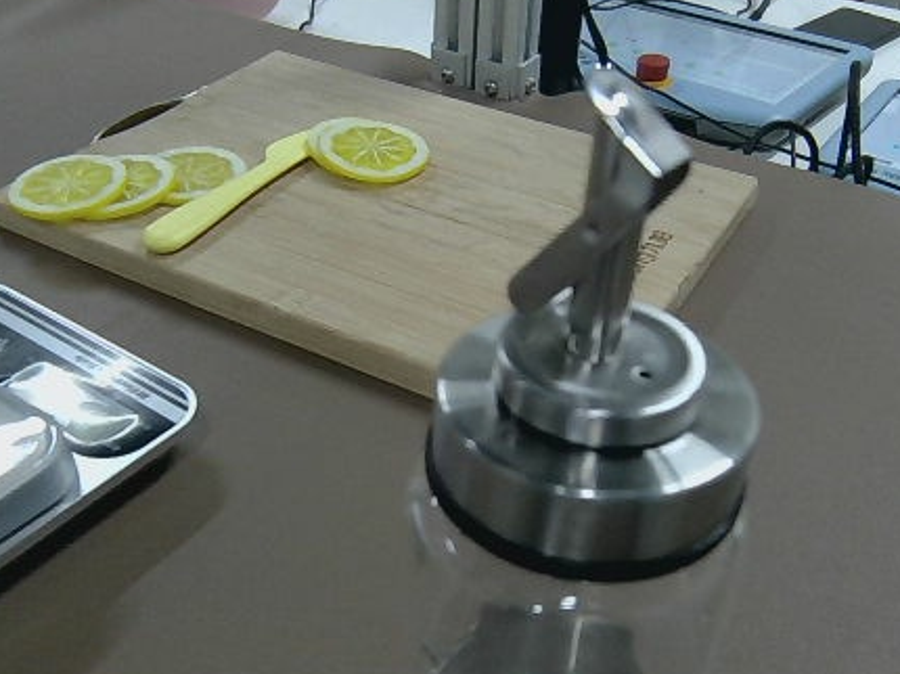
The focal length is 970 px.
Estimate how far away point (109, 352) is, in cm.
38.5
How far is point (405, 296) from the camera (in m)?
0.431
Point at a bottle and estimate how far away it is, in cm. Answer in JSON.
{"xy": [580, 484], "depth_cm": 13.6}
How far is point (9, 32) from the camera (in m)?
0.692
